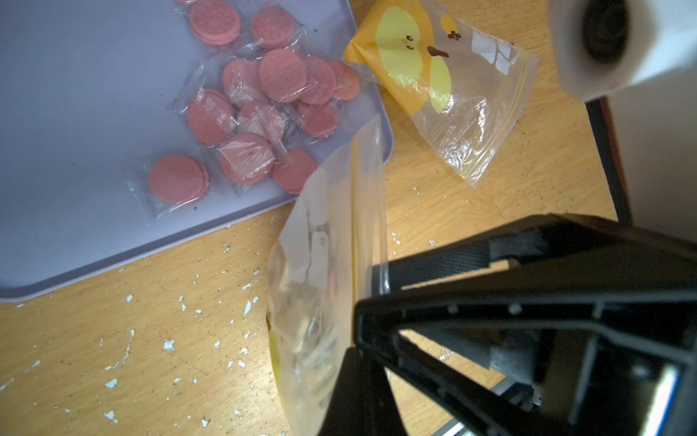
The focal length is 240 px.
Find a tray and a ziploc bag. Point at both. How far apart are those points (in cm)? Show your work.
Tray: at (98, 61), depth ≈ 21.4 cm
Ziploc bag: at (458, 77), depth ≈ 25.1 cm
Difference across the image ≈ 33.1 cm
Depth difference = 25.1 - 21.4 = 3.7 cm
Straight-line distance = sqrt(difference across the image^2 + depth difference^2) = sqrt(33.1^2 + 3.7^2) = 33.3 cm
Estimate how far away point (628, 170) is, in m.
0.077
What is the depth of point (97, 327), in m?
0.215
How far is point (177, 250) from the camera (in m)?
0.232
